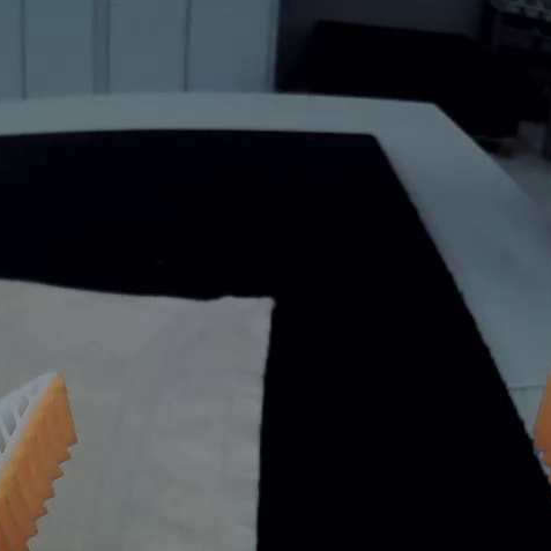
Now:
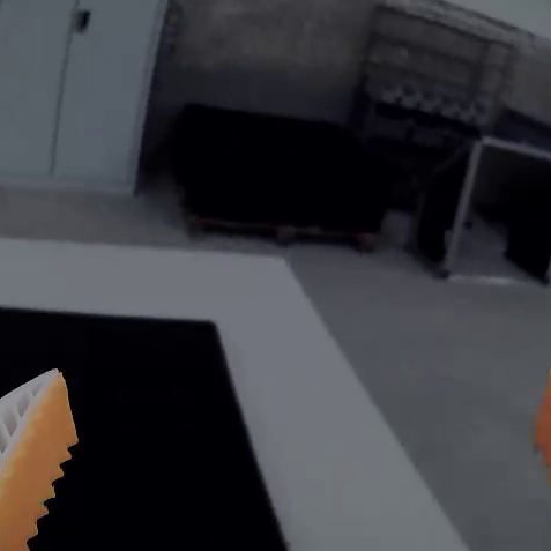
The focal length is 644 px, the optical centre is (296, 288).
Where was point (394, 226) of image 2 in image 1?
[529, 135]
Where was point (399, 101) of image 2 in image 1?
[522, 10]
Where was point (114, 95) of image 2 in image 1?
[244, 12]
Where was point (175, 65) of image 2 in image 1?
out of view
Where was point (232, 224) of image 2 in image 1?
hidden
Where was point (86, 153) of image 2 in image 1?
[219, 68]
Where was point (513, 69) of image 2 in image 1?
out of view
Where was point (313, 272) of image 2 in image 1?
hidden
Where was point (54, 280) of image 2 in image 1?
[209, 113]
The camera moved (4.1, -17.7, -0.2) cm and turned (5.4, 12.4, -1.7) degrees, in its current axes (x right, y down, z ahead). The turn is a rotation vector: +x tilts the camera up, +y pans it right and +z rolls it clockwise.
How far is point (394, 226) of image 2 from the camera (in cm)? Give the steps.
Same point in image 1: (529, 135)
Lens distortion: too large to triangulate
Depth by eye ≈ 376.8 cm
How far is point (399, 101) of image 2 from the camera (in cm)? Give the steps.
Same point in image 1: (522, 10)
Lens distortion: too large to triangulate
Depth by eye ≈ 346.2 cm
